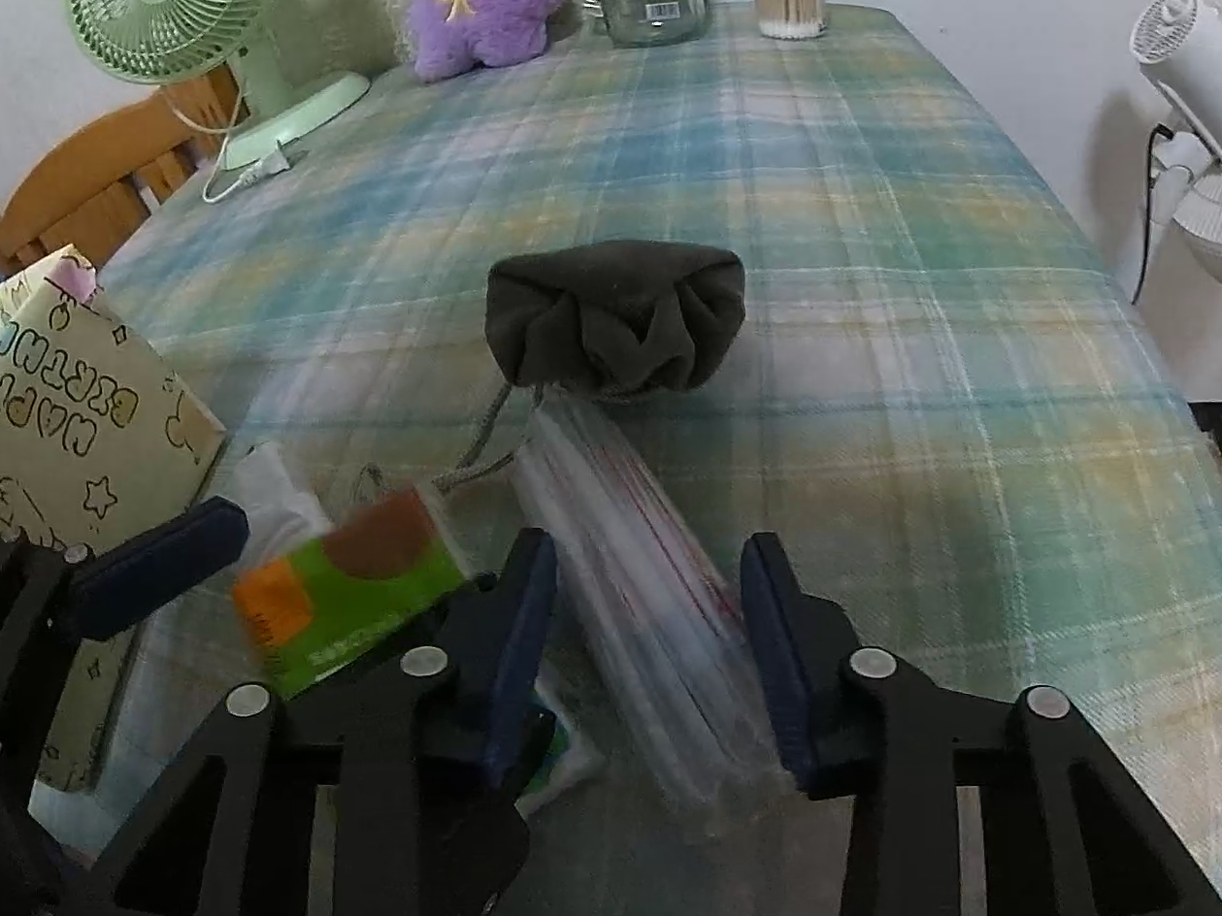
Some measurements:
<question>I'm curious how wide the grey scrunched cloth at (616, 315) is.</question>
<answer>34 mm</answer>
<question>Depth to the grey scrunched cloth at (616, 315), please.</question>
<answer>124 mm</answer>
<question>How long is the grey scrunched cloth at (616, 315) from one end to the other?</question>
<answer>59 mm</answer>
